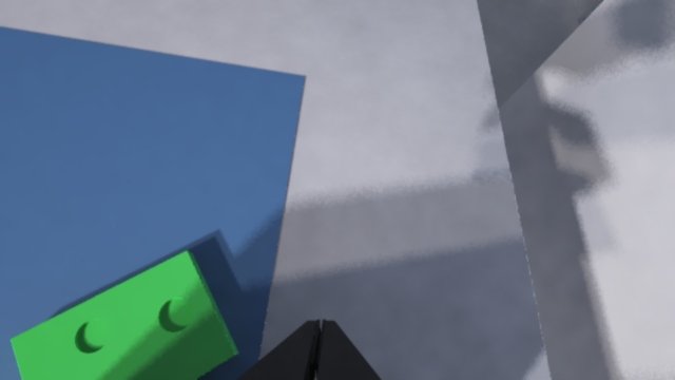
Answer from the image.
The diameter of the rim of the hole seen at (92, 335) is 21mm.
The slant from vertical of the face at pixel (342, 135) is 90 deg.
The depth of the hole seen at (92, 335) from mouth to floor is 3mm.
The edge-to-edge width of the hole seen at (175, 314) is 22mm.
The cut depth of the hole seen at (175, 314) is 4mm.
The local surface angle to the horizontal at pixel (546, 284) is 90 deg.
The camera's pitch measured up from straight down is 22 deg.
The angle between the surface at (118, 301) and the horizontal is 0 deg.
